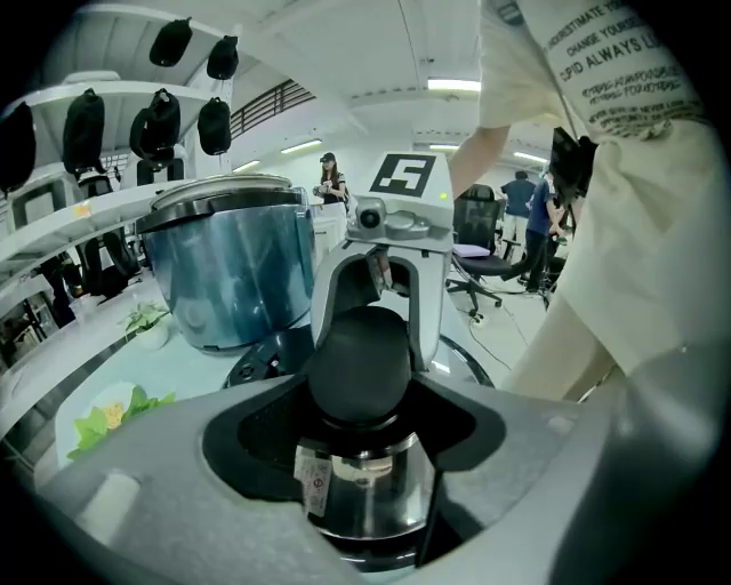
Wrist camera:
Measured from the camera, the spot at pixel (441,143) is 134 in away.
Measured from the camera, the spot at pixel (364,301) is 8 in away.
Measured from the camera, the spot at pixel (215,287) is 6 in away.
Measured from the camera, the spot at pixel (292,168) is 157 in away.
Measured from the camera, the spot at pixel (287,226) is 8 in away.
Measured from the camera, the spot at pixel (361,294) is 7 in away.
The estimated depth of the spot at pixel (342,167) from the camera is 149 in.
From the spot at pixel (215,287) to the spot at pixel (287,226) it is 4 in.
